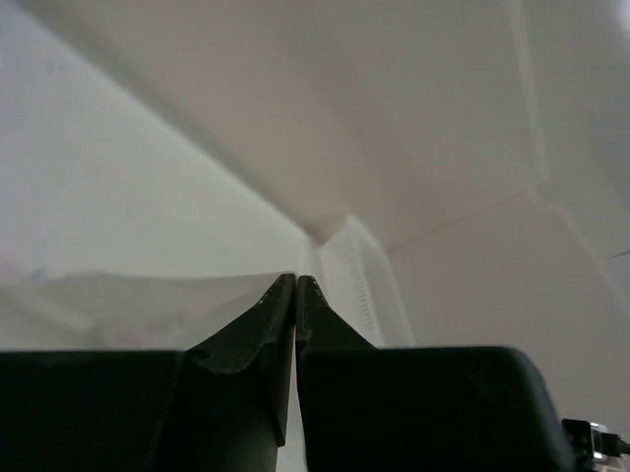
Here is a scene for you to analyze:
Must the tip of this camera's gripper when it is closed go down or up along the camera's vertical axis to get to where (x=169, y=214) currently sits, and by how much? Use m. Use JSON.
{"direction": "up", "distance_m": 0.054}

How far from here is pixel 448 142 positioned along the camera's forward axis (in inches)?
30.67

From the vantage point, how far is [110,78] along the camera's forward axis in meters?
0.56

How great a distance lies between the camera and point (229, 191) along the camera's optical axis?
2.342ft

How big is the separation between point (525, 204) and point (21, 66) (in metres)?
1.00

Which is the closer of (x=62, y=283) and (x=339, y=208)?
(x=62, y=283)

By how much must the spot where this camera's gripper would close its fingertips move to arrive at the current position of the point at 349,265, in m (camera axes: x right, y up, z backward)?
(0.099, -0.036, -0.713)

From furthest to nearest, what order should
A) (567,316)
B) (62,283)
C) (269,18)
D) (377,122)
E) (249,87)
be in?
(567,316) > (377,122) > (249,87) > (269,18) > (62,283)

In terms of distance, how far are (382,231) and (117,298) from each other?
0.72 metres

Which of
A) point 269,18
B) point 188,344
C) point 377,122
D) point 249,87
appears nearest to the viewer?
point 188,344

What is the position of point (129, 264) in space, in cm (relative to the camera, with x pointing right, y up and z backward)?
(-20.6, -2.6, -44.1)

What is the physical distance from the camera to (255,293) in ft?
2.09

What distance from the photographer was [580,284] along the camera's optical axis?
2.652 feet

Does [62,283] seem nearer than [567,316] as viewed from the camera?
Yes

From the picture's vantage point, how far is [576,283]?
2.669ft

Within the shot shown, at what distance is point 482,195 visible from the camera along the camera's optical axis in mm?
932

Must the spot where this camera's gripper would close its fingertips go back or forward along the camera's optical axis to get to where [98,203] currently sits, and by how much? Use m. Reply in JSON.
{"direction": "forward", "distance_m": 0.293}

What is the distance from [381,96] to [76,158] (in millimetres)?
486

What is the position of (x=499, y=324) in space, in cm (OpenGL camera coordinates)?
(43.4, -18.7, -86.1)

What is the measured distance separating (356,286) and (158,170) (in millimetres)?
464

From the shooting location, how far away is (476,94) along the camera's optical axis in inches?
27.28

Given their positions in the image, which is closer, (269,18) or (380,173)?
(269,18)

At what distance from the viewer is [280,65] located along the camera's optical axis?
0.60 m

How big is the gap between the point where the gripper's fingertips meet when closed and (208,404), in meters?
0.11

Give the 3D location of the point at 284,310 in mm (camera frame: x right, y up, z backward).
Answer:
(-6, -19, -108)

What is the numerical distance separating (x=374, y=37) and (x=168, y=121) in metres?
0.36

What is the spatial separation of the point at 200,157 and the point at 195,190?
0.279 feet
